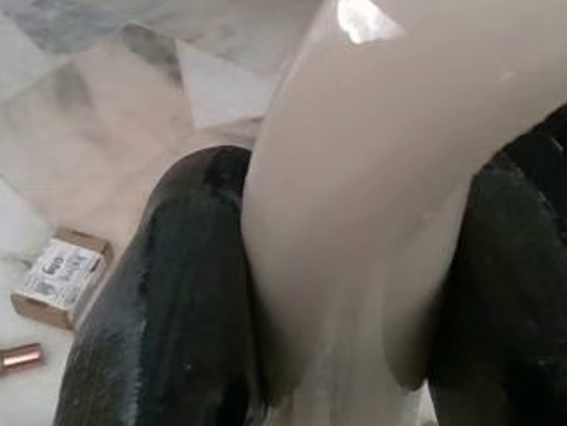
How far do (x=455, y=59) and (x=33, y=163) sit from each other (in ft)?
3.61

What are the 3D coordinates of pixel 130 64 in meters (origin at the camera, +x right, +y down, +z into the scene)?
(-0.285, -0.277, 1.270)

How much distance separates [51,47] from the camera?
129.9 cm

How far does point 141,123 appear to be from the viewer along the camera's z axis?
1167 millimetres

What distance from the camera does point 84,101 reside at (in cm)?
120.1

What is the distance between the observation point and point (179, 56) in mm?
1287

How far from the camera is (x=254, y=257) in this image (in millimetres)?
69

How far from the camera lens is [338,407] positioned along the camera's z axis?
8.3 cm

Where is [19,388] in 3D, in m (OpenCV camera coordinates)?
(-0.327, 0.217, 0.856)

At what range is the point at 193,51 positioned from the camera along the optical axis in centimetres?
129.9

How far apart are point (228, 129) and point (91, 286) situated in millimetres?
374

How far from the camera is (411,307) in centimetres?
7.1

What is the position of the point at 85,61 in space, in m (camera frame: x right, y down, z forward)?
(-0.371, -0.285, 1.273)

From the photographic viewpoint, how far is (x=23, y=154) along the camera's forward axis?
1.11 m
